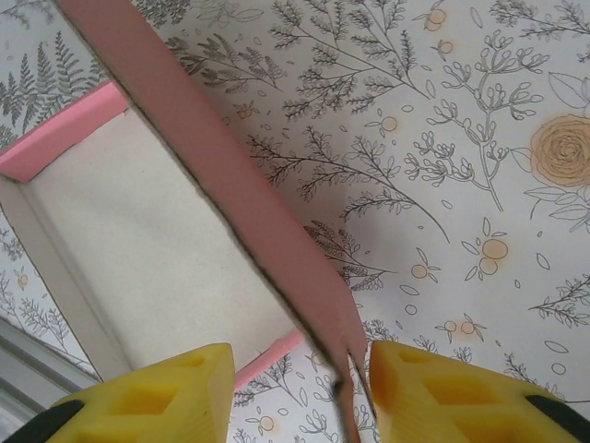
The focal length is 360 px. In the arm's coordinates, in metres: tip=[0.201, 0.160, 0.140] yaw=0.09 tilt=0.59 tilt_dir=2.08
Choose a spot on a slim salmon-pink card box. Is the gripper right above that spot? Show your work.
Slim salmon-pink card box: pixel (148, 274)
Spot straight below the gripper: (356, 298)
Offset right in the image ≈ -0.144 m
Offset up in the image ≈ 0.015 m
Image right, in the arm's axes = (cos(yaw), sin(yaw)) = (cos(0.09), sin(0.09)) = (0.996, 0.090)
Image up, in the arm's axes = (-sin(yaw), cos(yaw)) = (-0.090, 0.996)
Move = offset right * image right + offset up * image up = -0.144 * (0.996, 0.090) + 0.015 * (-0.090, 0.996) = (-0.145, 0.002) m
Target = tip + move = (0.201, 0.160) + (-0.145, 0.002) = (0.056, 0.162) m
Length of the move = sqrt((-0.145)^2 + 0.002^2) = 0.145 m
Lined up (within 0.02 m)? 0.145 >= 0.02, so no
